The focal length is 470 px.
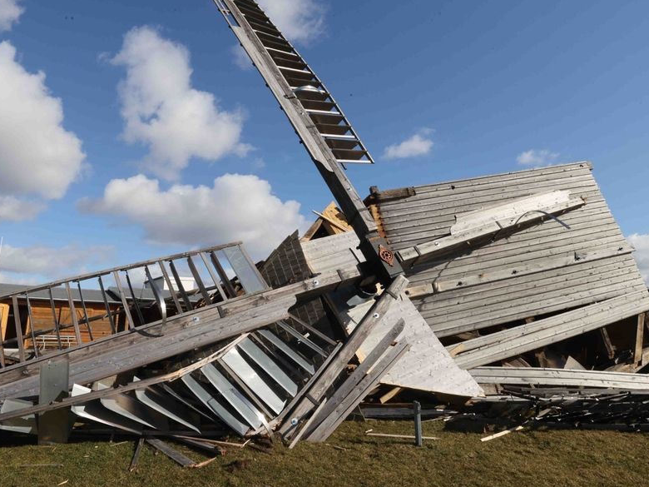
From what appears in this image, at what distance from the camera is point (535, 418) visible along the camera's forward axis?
32.3ft

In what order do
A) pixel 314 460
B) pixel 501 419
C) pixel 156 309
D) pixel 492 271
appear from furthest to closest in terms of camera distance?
pixel 156 309
pixel 492 271
pixel 501 419
pixel 314 460

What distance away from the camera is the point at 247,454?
7.15 metres

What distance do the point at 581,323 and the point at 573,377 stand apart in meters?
2.11

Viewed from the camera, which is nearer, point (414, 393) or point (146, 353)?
point (146, 353)

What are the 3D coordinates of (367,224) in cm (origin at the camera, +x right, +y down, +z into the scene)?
(100, -46, 1167)

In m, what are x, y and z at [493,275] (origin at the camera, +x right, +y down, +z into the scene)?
(4.59, 0.90, 13.59)

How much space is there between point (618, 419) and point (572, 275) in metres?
5.31

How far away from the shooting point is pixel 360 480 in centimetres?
632

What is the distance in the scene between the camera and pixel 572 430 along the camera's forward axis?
944 cm

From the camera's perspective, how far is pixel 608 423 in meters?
9.80

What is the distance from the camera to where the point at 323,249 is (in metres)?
13.6

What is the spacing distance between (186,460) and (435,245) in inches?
318

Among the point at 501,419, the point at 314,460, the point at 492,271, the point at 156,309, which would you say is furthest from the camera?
the point at 156,309

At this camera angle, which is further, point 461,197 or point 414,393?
point 461,197

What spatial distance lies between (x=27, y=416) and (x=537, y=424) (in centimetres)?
925

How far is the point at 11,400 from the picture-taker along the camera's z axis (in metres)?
6.73

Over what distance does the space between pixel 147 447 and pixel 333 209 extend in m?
9.24

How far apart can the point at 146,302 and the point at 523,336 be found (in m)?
12.5

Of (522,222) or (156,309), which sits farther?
(156,309)

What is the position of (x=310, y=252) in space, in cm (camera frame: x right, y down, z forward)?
(-42, 26, 1331)

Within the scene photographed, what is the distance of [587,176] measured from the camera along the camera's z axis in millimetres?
15345

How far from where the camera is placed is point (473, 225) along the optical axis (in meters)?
13.7
